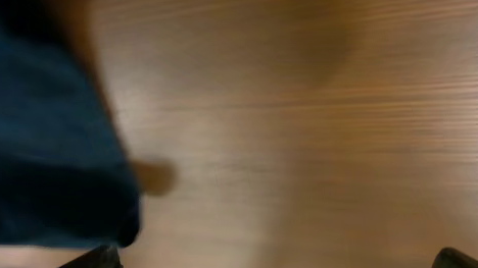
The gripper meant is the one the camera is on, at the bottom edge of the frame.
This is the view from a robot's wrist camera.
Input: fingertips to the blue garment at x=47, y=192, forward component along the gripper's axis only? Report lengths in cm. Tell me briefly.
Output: 13.5 cm in the pointing direction.
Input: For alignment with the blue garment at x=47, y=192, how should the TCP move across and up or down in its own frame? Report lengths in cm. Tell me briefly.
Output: The gripper should go 17.3 cm left and 6.6 cm down.
